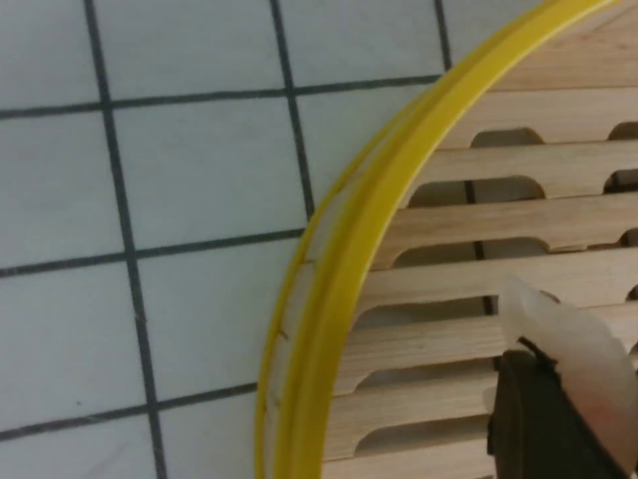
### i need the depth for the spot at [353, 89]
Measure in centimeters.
approx. 17.4 cm

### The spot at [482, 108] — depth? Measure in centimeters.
approx. 14.9 cm

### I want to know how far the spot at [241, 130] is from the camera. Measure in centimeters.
approx. 16.7 cm

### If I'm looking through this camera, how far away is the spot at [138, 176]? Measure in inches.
approx. 6.4 in

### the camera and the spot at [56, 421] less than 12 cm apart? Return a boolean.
false

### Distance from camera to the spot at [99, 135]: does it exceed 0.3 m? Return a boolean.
false

